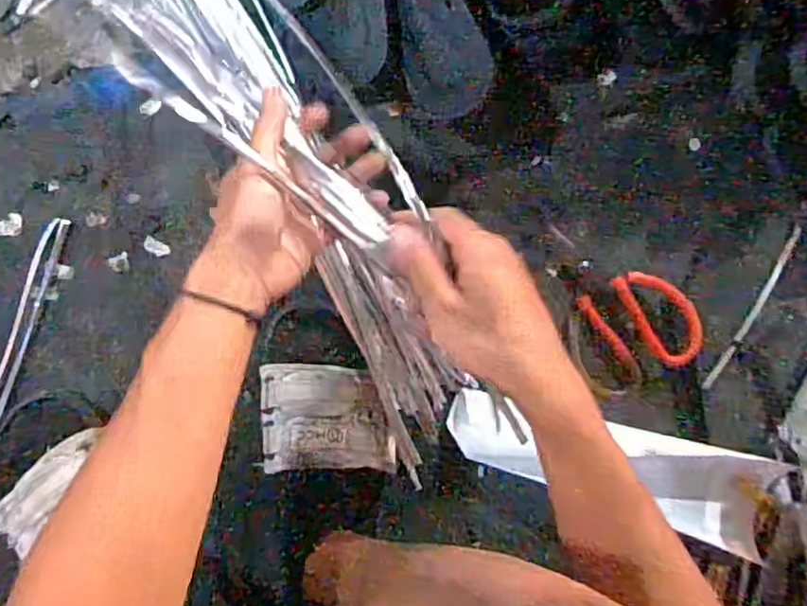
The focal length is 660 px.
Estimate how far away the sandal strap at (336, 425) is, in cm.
52.4
